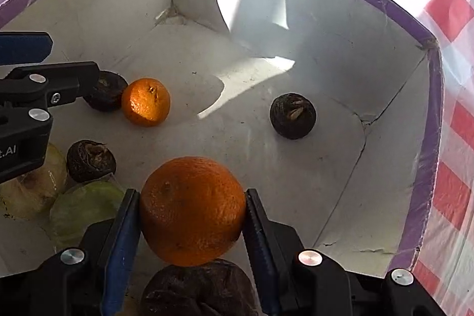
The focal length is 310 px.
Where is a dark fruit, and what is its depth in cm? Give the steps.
Location: (292, 115)
Edge pixels: (272, 102), (312, 129)
Span in the image = sqrt((312 - 272)^2 + (129 - 102)^2) = 48 px
True span ≈ 3.9 cm
Distance = focal length * true span / span in the image = 310 * 3.9 / 48 = 25.2 cm
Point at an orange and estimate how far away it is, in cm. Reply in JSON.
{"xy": [193, 202], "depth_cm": 9.8}
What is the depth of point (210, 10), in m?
0.30
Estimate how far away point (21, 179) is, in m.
0.20
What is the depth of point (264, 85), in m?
0.28
